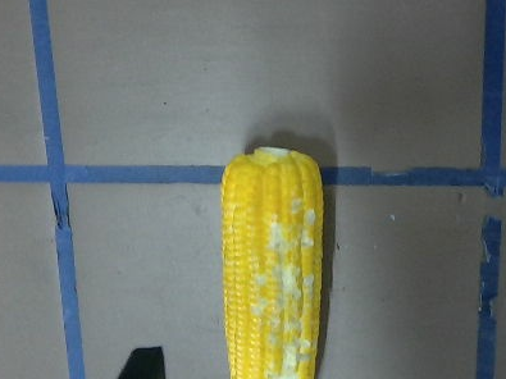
Q1. gripper axis vs the corn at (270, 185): inside 0.05 m? Write 1 for yes and 0 for no.
A1. 1

Q2. How far is the corn from me, looking through this camera? (Unit: meters)
A2. 0.28 m

